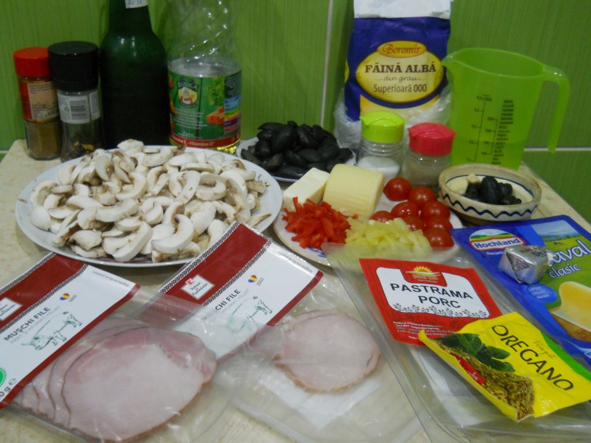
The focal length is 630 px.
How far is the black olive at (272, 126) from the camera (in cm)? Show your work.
Endpoints: (259, 126), (282, 126)
Actual size ≈ 2.5 cm
Size in pixels = 282 - 259 = 23 px
Depth = focal length · actual size / size in pixels = 630 · 2.5 / 23 = 68.5 cm
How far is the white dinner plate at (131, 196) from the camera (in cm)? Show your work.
Endpoints: (15, 204), (280, 202)
Actual size ≈ 24.9 cm
Size in pixels = √((280 - 15)² + (204 - 202)²) = 265 px
Depth = focal length · actual size / size in pixels = 630 · 24.9 / 265 = 59.2 cm
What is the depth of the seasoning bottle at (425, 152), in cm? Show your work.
Endpoints: (434, 122), (423, 186)
Actual size ≈ 7.1 cm
Size in pixels = √((434 - 423)² + (186 - 122)²) = 65 px
Depth = focal length · actual size / size in pixels = 630 · 7.1 / 65 = 68.8 cm
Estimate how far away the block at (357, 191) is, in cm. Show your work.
Endpoints: (325, 184), (380, 197)
Actual size ≈ 5.4 cm
Size in pixels = √((380 - 325)² + (197 - 184)²) = 57 px
Depth = focal length · actual size / size in pixels = 630 · 5.4 / 57 = 59.7 cm
